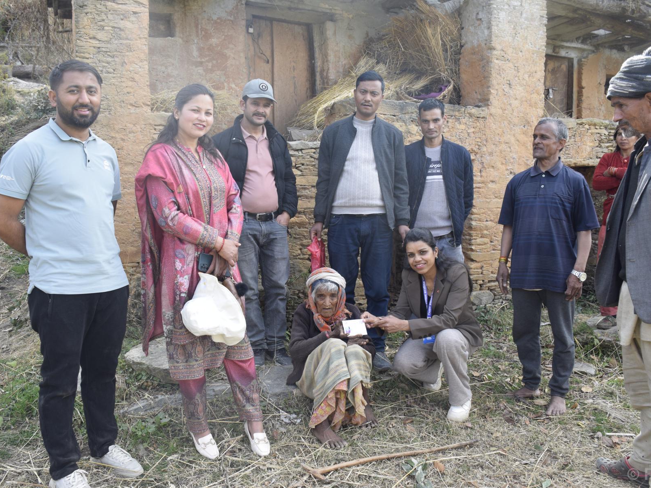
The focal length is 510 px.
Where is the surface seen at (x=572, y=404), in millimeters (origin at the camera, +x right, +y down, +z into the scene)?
(1711, 1115, 3555)

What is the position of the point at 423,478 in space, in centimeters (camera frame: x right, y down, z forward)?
(51, 123, 266)

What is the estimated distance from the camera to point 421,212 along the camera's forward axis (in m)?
4.12

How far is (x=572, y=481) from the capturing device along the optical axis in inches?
107

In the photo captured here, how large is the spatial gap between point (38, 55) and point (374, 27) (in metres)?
8.36

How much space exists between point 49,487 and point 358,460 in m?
1.59

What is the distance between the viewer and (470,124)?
5.74 m

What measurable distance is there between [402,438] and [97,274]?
1986 mm

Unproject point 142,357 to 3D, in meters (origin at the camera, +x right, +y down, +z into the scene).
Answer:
(-1.37, 0.84, 3.72)

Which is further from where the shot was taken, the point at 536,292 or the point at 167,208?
the point at 536,292

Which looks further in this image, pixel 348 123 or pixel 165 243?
pixel 348 123

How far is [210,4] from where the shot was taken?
5.68 meters

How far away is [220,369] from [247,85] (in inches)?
84.6

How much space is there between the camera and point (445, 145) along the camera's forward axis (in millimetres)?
4114

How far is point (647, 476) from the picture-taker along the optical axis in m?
2.66

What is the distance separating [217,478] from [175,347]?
719mm

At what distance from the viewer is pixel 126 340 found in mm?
4223

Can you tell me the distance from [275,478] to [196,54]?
4697 mm

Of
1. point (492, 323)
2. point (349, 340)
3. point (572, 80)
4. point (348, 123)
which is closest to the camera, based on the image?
point (349, 340)

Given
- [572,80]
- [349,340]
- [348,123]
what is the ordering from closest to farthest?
1. [349,340]
2. [348,123]
3. [572,80]

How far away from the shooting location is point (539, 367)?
357cm

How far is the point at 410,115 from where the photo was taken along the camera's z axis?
5370mm

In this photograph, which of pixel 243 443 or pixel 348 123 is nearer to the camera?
pixel 243 443
